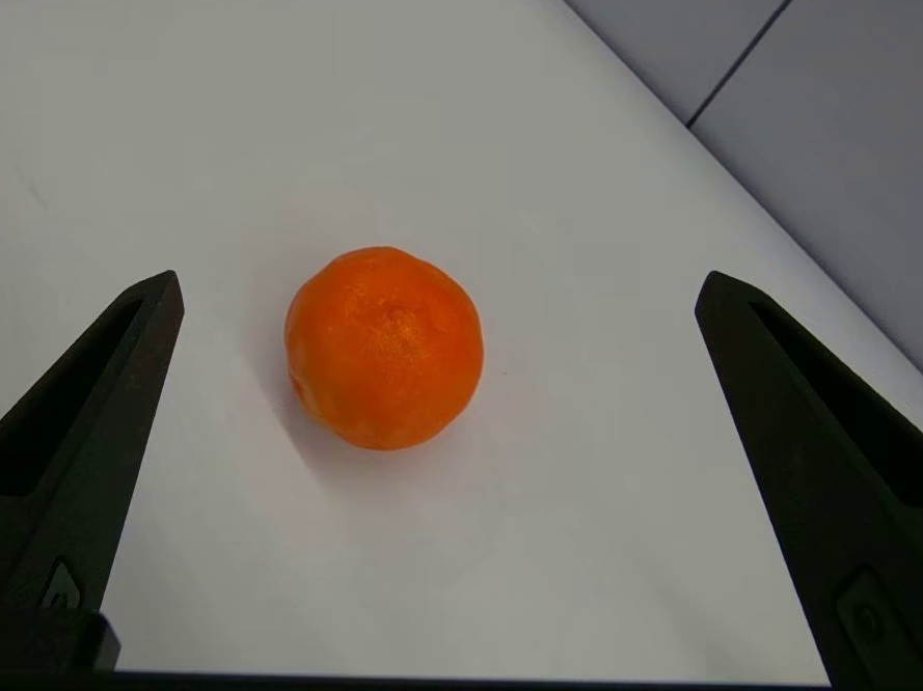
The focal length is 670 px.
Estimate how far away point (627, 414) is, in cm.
31.6
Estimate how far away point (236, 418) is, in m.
0.284
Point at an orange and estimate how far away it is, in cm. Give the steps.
Location: (383, 347)
Endpoints: (319, 271), (448, 425)
Apparent span = sqrt((448 - 319)^2 + (425 - 271)^2) = 201 px
True span ≈ 7.6 cm
Depth = focal length * true span / apparent span = 670 * 7.6 / 201 = 25.3 cm
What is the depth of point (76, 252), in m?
0.310
